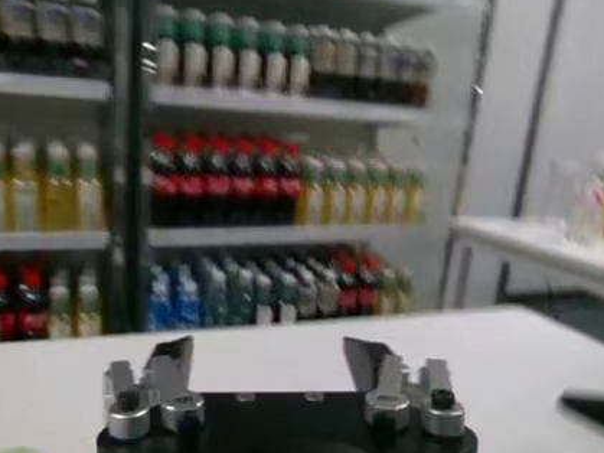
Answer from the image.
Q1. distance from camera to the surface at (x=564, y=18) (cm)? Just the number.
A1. 252

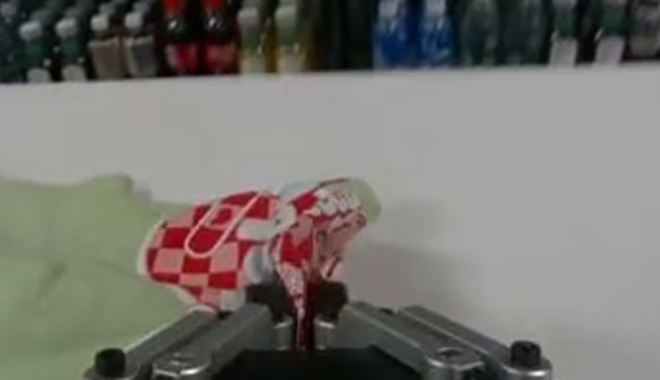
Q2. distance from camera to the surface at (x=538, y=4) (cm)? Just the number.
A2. 109

